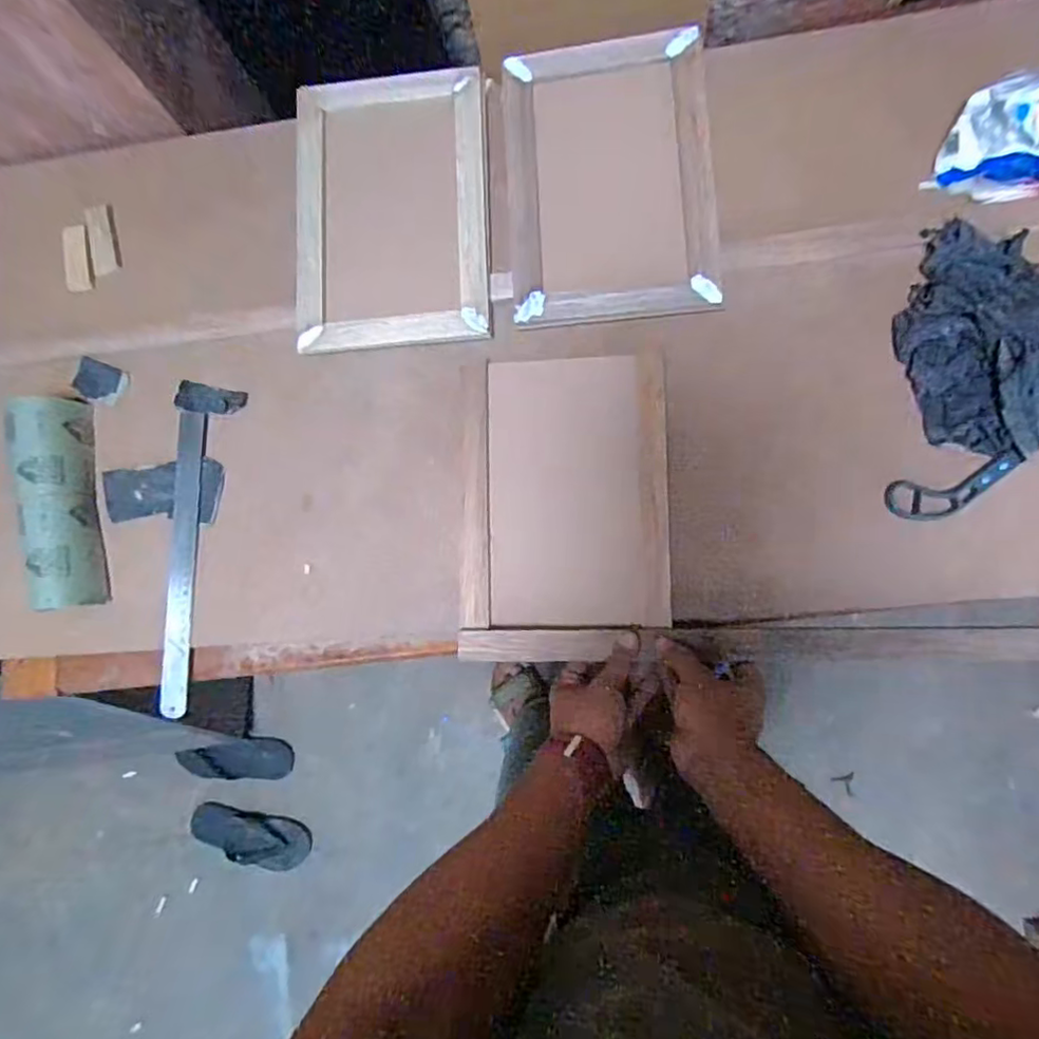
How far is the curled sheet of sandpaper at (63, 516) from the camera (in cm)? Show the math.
Edges: (46, 396), (66, 608)
Physical size ≈ 23.0 cm
Apparent size = √((66 − 46)² + (608 − 396)²) = 213 px
Focal length ≈ 630 px
Distance = focal length × physical size ÷ apparent size = 630 × 23.0 ÷ 213 = 68.0 cm
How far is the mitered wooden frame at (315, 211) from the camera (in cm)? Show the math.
Edges: (396, 76), (396, 346)
Physical size ≈ 29.3 cm
Apparent size = 346 − 76 = 270 px
Distance = focal length × physical size ÷ apparent size = 630 × 29.3 ÷ 270 = 68.4 cm
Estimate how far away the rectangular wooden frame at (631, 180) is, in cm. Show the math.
Edges: (610, 39), (610, 321)
Physical size ≈ 29.0 cm
Apparent size = 321 − 39 = 282 px
Distance = focal length × physical size ÷ apparent size = 630 × 29.0 ÷ 282 = 64.8 cm
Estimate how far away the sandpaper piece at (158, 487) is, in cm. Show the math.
Edges: (102, 489), (223, 489)
Physical size ≈ 13.3 cm
Apparent size = 223 − 102 = 121 px
Distance = focal length × physical size ÷ apparent size = 630 × 13.3 ÷ 121 = 69.2 cm
